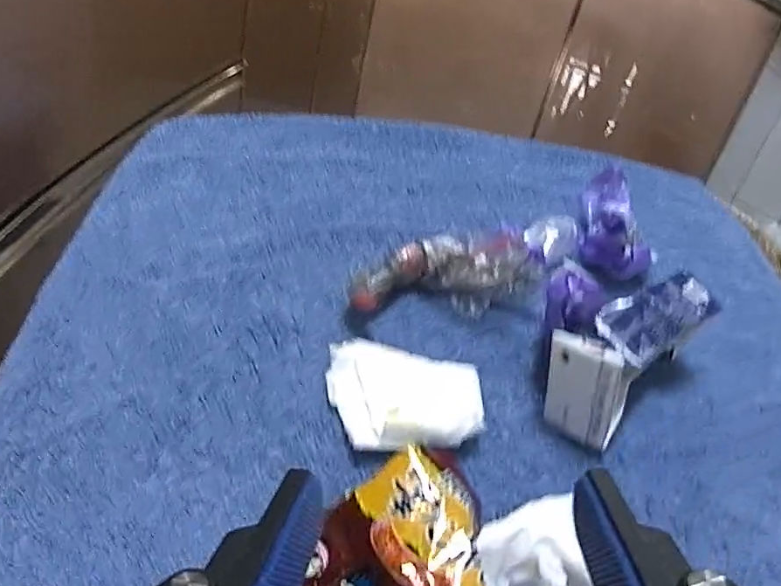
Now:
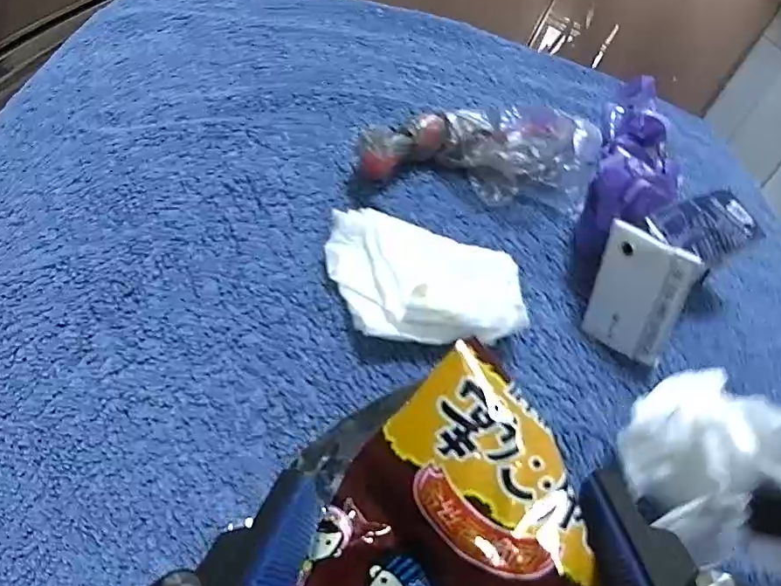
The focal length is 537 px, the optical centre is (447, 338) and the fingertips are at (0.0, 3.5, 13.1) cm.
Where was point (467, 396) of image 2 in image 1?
[412, 477]
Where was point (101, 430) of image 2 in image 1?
[170, 523]
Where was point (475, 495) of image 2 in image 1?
[409, 542]
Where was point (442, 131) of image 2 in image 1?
[420, 261]
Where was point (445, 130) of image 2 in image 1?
[422, 260]
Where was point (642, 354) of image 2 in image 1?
[592, 437]
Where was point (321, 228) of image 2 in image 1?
[324, 359]
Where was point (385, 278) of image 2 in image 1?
[369, 401]
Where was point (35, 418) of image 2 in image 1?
[121, 516]
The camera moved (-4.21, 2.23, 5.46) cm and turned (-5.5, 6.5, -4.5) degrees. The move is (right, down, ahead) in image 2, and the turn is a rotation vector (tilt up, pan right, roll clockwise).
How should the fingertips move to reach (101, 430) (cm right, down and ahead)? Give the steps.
Same point in image 1: (170, 523)
Lens distortion: too large to triangulate
Estimated depth ≈ 12.5 cm
Right of the camera ≈ -9.6 cm
Down from the camera ≈ 2.6 cm
Offset = (right, down, depth) - fingertips = (-9.6, 2.6, 12.5) - (0.0, 3.5, 13.1) = (-9.6, -0.9, -0.6) cm
Between the fingers? no
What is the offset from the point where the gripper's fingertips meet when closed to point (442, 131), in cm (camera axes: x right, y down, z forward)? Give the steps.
Same point in image 1: (420, 261)
Lens distortion: small
Corrected for the turn = (420, 261) rotated by (5.5, -6.5, 4.5) degrees = (366, 202)
Shift in x = 366 - 442 = -76 px
Pixels from centre = 366 - 447 = -81 px
Depth = (focal length * move right - pixels from centre * move ahead) / shift = (537 * (-4.21) - (-81) * 5.46) / (-76) = (-2260.77 - (-442.26)) / (-76) = -1818.51 / (-76) = 23.9 cm
Right of the camera ≈ -0.2 cm
Down from the camera ≈ -9.7 cm
Offset = (right, down, depth) - fingertips = (-0.2, -9.7, 23.9) - (0.0, 3.5, 13.1) = (-0.2, -13.2, 10.8) cm
Between the fingers? no
